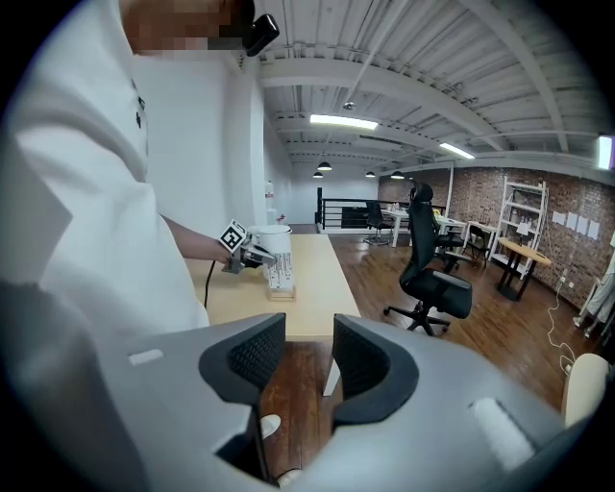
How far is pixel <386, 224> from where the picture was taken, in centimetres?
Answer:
Maybe 284.9 cm.
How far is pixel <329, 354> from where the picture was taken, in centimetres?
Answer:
Maybe 91.4 cm.
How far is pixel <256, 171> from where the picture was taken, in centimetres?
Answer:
Maybe 143.5 cm.
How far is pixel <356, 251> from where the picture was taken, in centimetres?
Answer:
Maybe 274.1 cm.
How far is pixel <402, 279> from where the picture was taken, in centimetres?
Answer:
Maybe 97.8 cm.
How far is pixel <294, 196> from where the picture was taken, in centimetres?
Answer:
Maybe 512.7 cm.
